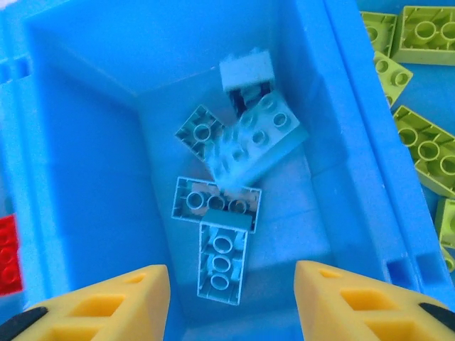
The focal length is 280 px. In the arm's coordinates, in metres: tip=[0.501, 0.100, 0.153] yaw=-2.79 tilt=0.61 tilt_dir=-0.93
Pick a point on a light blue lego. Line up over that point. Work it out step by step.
Light blue lego: pixel (223, 230)
Going straight down, the gripper lands at: (262, 237)
Offset right in the image ≈ -0.022 m
Offset up in the image ≈ 0.008 m
Image right, in the arm's axes = (cos(yaw), sin(yaw)) = (cos(-2.79), sin(-2.79)) = (-0.939, -0.344)
Image up, in the arm's axes = (-sin(yaw), cos(yaw)) = (0.344, -0.939)
Move = offset right × image right + offset up × image up = -0.022 × (-0.939, -0.344) + 0.008 × (0.344, -0.939) = (0.023, 0.000) m
Goal = tip + move = (0.501, 0.100) + (0.023, 0.000) = (0.524, 0.100) m
Distance to move = √(0.023² + 0.000²) = 0.023 m
Lined up before moving (within 0.02 m)? 0.023 ≥ 0.02, so no
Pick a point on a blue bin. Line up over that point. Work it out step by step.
Blue bin: pixel (103, 78)
Going straight down, the gripper lands at: (262, 237)
Offset right in the image ≈ -0.106 m
Offset up in the image ≈ 0.117 m
Image right, in the arm's axes = (cos(yaw), sin(yaw)) = (cos(-2.79), sin(-2.79)) = (-0.939, -0.344)
Image up, in the arm's axes = (-sin(yaw), cos(yaw)) = (0.344, -0.939)
Move = offset right × image right + offset up × image up = -0.106 × (-0.939, -0.344) + 0.117 × (0.344, -0.939) = (0.140, -0.073) m
Goal = tip + move = (0.501, 0.100) + (0.140, -0.073) = (0.641, 0.027) m
Distance to move = √(0.140² + (-0.073)²) = 0.158 m
Lined up before moving (within 0.02 m)? 0.158 ≥ 0.02, so no
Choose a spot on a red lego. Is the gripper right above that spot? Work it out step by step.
Red lego: pixel (10, 273)
Going straight down, the gripper lands at: (262, 237)
Offset right in the image ≈ -0.209 m
Offset up in the image ≈ -0.029 m
Image right, in the arm's axes = (cos(yaw), sin(yaw)) = (cos(-2.79), sin(-2.79)) = (-0.939, -0.344)
Image up, in the arm's axes = (-sin(yaw), cos(yaw)) = (0.344, -0.939)
Move = offset right × image right + offset up × image up = -0.209 × (-0.939, -0.344) + (-0.029) × (0.344, -0.939) = (0.186, 0.099) m
Goal = tip + move = (0.501, 0.100) + (0.186, 0.099) = (0.687, 0.199) m
Distance to move = √(0.186² + 0.099²) = 0.211 m
Lined up (within 0.02 m)? 0.211 ≥ 0.02, so no
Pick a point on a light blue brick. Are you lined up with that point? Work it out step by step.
Light blue brick: pixel (250, 145)
Going straight down, the gripper lands at: (262, 237)
Offset right in the image ≈ -0.001 m
Offset up in the image ≈ 0.061 m
Image right, in the arm's axes = (cos(yaw), sin(yaw)) = (cos(-2.79), sin(-2.79)) = (-0.939, -0.344)
Image up, in the arm's axes = (-sin(yaw), cos(yaw)) = (0.344, -0.939)
Move = offset right × image right + offset up × image up = -0.001 × (-0.939, -0.344) + 0.061 × (0.344, -0.939) = (0.022, -0.057) m
Goal = tip + move = (0.501, 0.100) + (0.022, -0.057) = (0.523, 0.043) m
Distance to move = √(0.022² + (-0.057)²) = 0.061 m
Lined up (within 0.02 m)? 0.061 ≥ 0.02, so no
